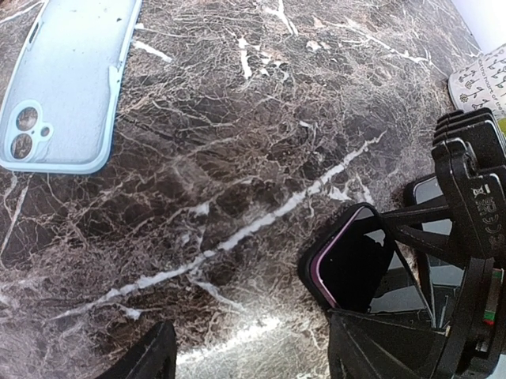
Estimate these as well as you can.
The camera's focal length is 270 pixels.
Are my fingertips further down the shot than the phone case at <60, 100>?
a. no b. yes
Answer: b. yes
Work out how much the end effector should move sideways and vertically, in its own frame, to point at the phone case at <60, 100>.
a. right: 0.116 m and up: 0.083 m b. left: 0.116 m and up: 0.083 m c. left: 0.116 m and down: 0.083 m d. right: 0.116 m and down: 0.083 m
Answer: b. left: 0.116 m and up: 0.083 m
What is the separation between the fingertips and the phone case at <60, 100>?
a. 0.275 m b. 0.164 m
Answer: b. 0.164 m
